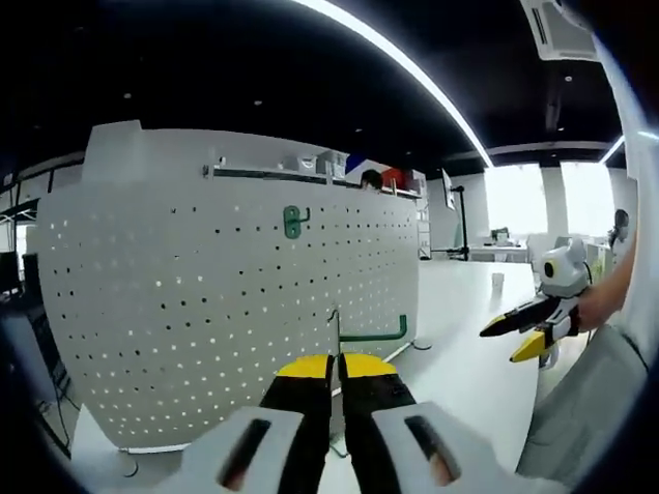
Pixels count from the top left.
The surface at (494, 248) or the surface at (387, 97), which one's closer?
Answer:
The surface at (387, 97)
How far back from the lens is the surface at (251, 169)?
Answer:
About 2.21 m
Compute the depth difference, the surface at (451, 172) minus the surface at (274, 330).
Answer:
About 4.54 m
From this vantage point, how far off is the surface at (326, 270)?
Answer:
About 0.33 m
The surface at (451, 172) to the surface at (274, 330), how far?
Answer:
About 5.93 m
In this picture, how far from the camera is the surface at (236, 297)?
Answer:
About 0.24 m
